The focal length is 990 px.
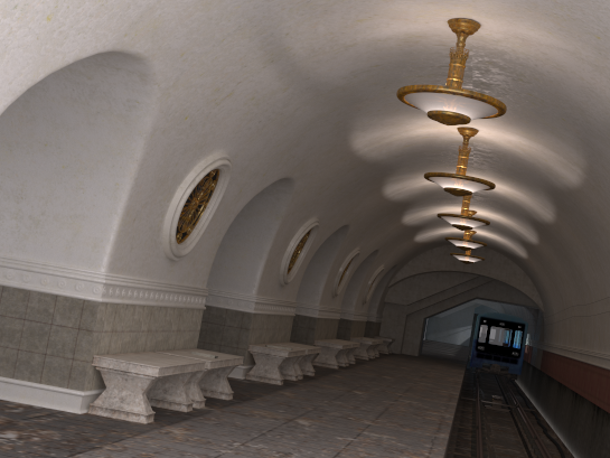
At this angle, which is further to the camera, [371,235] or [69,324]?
[371,235]

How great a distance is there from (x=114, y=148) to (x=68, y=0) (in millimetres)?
2583

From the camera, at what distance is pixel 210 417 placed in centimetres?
985

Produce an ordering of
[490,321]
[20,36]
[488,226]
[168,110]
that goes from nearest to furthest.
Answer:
1. [20,36]
2. [168,110]
3. [488,226]
4. [490,321]

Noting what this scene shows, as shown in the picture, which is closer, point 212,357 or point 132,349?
point 132,349

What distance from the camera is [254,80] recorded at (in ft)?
30.7

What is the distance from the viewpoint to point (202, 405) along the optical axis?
10.5 m

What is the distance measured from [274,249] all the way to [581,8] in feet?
26.5

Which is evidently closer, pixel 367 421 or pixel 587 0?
pixel 587 0

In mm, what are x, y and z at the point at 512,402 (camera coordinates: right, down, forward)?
(6947, 5828, 32898)

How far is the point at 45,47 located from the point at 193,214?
4407 mm

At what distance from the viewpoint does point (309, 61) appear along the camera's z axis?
9637 mm

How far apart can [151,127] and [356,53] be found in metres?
2.44

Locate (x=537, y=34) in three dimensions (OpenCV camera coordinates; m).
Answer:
(2.07, -1.73, 8.71)

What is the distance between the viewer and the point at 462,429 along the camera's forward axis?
22475 mm

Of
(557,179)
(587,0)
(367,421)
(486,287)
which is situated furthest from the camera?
(486,287)

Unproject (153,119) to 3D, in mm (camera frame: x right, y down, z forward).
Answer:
(-1253, -914, 8397)

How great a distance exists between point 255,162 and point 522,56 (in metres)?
3.47

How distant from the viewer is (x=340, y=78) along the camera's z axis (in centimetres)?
1056

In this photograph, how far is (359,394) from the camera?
15.2 metres

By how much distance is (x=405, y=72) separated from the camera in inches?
426

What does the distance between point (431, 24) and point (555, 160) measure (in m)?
5.02

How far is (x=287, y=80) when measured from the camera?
987cm
